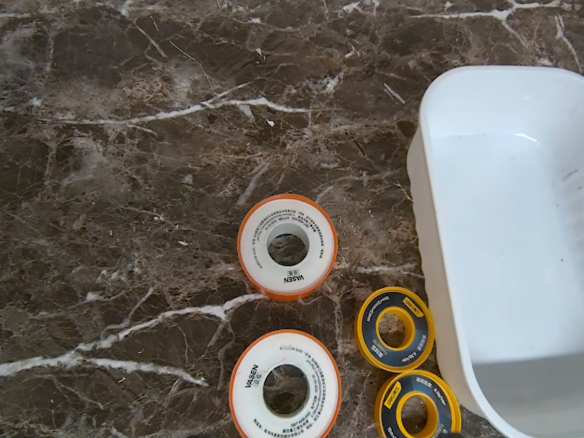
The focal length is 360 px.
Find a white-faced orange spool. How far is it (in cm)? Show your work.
Location: (285, 214)
Opposite edges: (251, 281), (323, 209)
Apparent span = √((323 − 251)² + (281 − 209)²) = 102 px
Real span ≈ 7.2 cm
Depth = focal length × real span / apparent span = 360 × 7.2 / 102 = 25.4 cm
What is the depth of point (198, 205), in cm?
28.5
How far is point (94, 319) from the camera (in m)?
0.25
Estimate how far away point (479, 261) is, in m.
0.30
